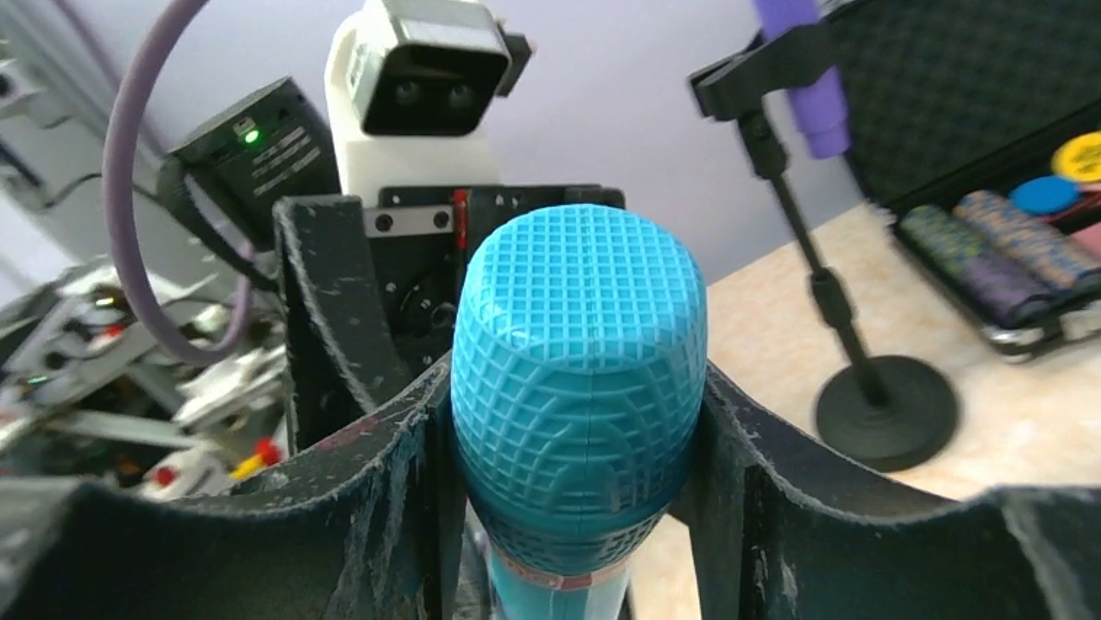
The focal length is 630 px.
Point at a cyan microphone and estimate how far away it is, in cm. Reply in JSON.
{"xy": [581, 322], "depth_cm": 8.3}
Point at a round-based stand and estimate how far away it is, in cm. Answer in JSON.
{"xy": [889, 434], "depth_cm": 46.8}
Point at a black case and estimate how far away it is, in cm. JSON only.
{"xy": [1005, 45], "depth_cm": 60.8}
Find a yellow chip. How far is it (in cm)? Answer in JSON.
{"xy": [1091, 160], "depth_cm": 55.8}
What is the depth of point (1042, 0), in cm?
59.6
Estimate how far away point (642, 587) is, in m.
0.493
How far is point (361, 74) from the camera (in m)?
0.192
